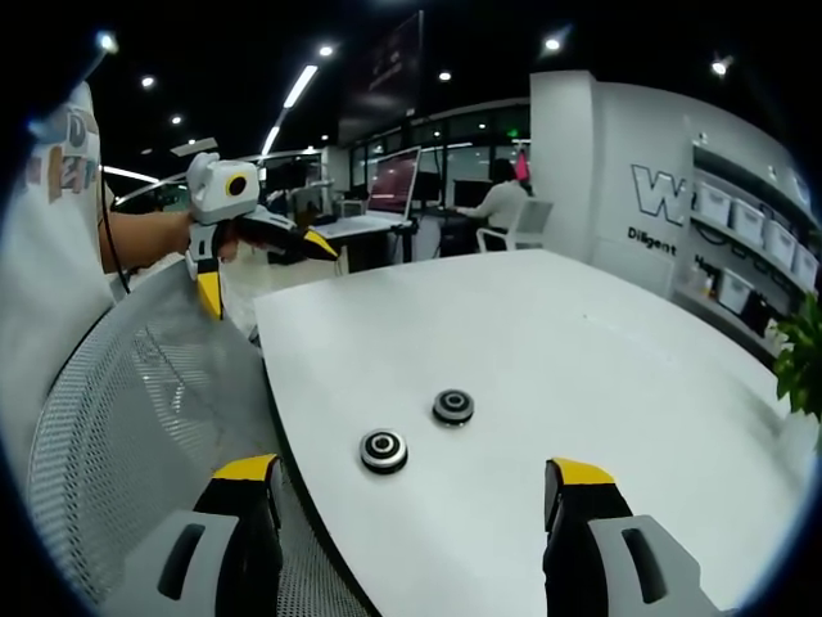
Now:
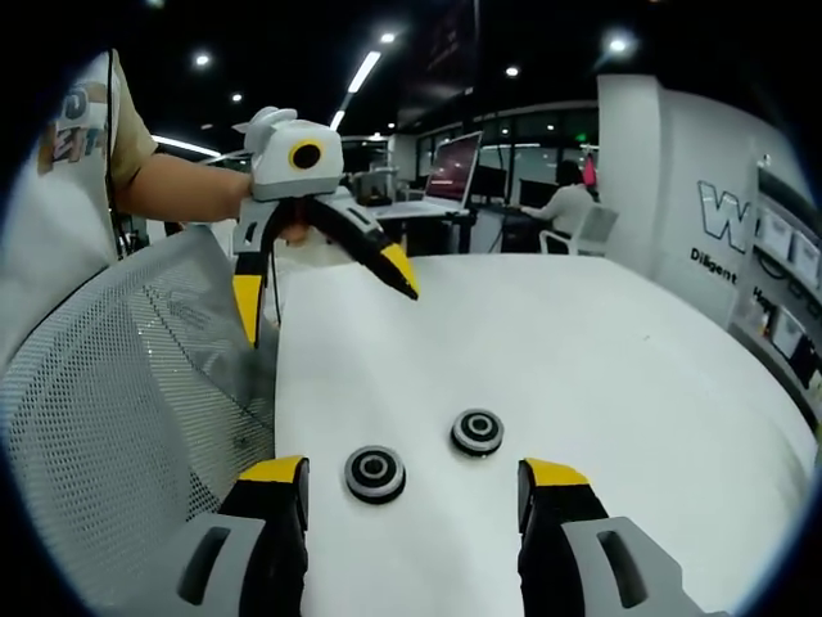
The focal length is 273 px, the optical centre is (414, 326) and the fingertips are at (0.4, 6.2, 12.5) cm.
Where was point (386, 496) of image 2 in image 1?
[394, 466]
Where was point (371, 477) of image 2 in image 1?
[381, 451]
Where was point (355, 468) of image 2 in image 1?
[368, 446]
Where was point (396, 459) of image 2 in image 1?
[398, 436]
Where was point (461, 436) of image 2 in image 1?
[441, 410]
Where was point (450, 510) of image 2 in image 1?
[445, 468]
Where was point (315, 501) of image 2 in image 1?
[329, 479]
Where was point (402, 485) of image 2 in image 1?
[406, 455]
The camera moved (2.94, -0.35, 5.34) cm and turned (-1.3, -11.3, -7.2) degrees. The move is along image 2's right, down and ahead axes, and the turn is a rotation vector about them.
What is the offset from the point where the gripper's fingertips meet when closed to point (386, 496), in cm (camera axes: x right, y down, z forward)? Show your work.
Match in image 1: (394, 466)
Lens distortion: noticeable, but triangulation still works here
With the camera's turn undone = (394, 466) rotated by (1.3, 11.3, 7.2) degrees = (431, 458)
Disparity in x = 431 - 386 = 45 px
Pixels from centre = 431 - 414 = 17 px
Depth = (focal length * move right - pixels from centre * move ahead) / disparity = (273 * 2.94 - 17 * 5.34) / 45 = (802.62 - 90.78) / 45 = 711.84 / 45 = 15.8 cm
Right of the camera ~ -1.9 cm
Down from the camera ~ 11.5 cm
From the fingertips = (right, down, depth) - fingertips = (-1.9, 11.5, 15.8) - (0.4, 6.2, 12.5) = (-2.3, 5.3, 3.3) cm
Between the fingers? no
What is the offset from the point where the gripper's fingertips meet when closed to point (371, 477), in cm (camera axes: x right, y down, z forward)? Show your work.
Match in image 1: (381, 451)
Lens distortion: noticeable, but triangulation still works here
With the camera's turn undone = (381, 451) rotated by (1.3, 11.3, 7.2) degrees = (420, 441)
Disparity in x = 420 - 371 = 49 px
Pixels from centre = 420 - 414 = 6 px
Depth = (focal length * move right - pixels from centre * move ahead) / disparity = (273 * 2.94 - 6 * 5.34) / 49 = (802.62 - 32.04) / 49 = 770.58 / 49 = 15.7 cm
Right of the camera ~ -2.8 cm
Down from the camera ~ 9.9 cm
From the fingertips = (right, down, depth) - fingertips = (-2.8, 9.9, 15.7) - (0.4, 6.2, 12.5) = (-3.2, 3.7, 3.2) cm
Between the fingers? no
